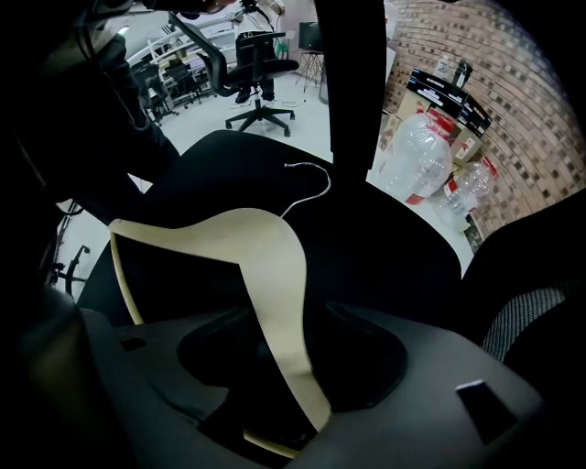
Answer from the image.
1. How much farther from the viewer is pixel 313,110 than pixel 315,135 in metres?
0.21
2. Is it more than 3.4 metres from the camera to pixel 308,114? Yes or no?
No.
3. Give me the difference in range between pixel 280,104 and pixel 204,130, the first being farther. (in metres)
0.26
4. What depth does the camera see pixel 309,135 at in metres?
1.20
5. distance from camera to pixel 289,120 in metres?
1.32
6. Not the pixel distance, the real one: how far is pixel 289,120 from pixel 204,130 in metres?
0.98
